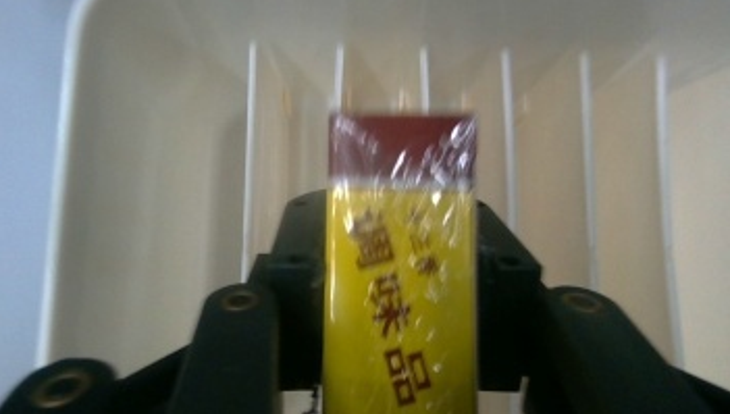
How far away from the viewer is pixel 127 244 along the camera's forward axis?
12.8 cm

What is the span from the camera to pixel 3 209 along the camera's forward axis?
18.6 cm

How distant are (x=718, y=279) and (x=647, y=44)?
7.9 centimetres

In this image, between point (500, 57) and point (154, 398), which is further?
point (500, 57)

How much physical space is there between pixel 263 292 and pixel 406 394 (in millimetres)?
27

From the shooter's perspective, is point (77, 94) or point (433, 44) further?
point (433, 44)

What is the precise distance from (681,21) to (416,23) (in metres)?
0.075

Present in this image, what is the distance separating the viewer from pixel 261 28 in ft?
0.443

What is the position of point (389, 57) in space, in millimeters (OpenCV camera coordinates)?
(8, -49, 150)

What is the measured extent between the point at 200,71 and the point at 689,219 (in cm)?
17.8

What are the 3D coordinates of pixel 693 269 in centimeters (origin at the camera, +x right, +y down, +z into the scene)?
(11.1, 2.1, 15.8)

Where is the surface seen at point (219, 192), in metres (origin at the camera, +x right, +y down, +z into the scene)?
(-0.061, -0.006, 0.185)

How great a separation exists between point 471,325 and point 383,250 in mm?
14

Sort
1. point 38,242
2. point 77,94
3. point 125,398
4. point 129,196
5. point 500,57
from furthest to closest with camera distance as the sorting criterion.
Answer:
point 38,242 → point 500,57 → point 129,196 → point 77,94 → point 125,398

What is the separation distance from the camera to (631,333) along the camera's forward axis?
0.212 ft

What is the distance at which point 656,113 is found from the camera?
5.67 inches

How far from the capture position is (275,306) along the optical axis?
68 millimetres

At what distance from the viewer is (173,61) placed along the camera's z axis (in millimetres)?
141

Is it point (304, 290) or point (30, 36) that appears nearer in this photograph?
point (304, 290)

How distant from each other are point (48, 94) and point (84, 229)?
0.126m

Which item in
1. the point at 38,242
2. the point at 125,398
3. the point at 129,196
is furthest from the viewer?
the point at 38,242

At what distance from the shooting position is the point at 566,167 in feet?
0.491

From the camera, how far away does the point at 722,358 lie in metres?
0.147
